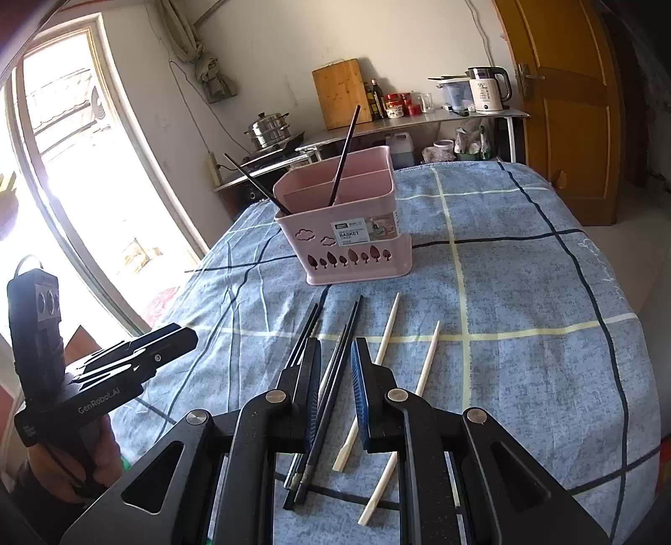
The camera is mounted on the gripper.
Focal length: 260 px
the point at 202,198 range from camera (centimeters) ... 142
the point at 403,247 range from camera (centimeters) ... 31
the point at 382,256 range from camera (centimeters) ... 31
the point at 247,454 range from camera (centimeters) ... 5
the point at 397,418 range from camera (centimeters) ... 7
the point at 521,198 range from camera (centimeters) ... 34
